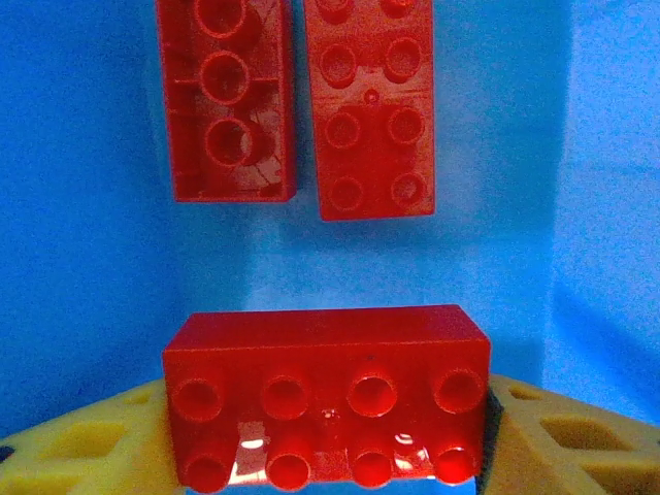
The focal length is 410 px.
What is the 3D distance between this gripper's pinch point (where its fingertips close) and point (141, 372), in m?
0.061

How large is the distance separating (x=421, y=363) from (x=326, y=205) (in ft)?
0.176

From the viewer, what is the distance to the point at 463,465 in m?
0.079

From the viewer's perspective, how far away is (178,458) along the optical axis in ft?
0.268

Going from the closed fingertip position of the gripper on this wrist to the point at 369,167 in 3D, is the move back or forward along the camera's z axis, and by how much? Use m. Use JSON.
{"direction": "forward", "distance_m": 0.018}

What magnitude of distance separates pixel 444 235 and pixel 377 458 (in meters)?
0.076

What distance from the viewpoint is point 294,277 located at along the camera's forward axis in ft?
0.459

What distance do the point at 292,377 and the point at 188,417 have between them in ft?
0.066

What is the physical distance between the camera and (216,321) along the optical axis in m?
0.087

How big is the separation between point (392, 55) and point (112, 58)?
7.9 cm

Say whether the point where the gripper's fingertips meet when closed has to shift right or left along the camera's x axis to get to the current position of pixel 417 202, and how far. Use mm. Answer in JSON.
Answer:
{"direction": "right", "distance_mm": 23}

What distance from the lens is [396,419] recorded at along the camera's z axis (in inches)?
3.06

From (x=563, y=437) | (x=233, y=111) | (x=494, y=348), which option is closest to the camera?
(x=563, y=437)

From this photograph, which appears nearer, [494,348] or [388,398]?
[388,398]

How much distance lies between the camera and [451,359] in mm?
76

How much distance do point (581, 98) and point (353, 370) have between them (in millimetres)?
102

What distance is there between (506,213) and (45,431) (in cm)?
12.9

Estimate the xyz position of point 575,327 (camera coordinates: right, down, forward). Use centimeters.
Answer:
(7.6, 2.4, 12.1)

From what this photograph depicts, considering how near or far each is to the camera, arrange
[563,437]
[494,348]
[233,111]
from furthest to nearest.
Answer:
[494,348] → [233,111] → [563,437]

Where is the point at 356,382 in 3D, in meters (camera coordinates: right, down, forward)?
(0.006, 0.024, 0.073)

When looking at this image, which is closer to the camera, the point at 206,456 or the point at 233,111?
the point at 206,456

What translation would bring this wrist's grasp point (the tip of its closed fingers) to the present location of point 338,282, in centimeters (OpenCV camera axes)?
(0.3, -2.4, 4.6)

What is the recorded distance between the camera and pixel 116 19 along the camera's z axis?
0.117 meters

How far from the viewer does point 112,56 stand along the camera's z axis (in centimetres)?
11.6

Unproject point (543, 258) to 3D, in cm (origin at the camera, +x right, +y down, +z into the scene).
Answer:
(7.1, 0.3, 13.1)

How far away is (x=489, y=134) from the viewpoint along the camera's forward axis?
0.124m

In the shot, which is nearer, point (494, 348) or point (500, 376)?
point (500, 376)
